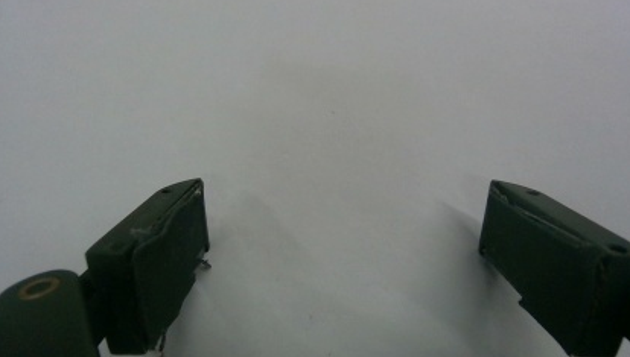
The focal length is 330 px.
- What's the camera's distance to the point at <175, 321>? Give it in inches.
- 3.6 in
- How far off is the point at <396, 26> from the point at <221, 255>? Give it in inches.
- 4.9 in
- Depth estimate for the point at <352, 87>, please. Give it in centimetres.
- 13.3 cm
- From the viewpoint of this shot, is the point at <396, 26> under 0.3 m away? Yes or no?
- Yes
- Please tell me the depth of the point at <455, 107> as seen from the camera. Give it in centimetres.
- 13.0 cm
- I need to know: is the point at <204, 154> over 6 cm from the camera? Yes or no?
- Yes
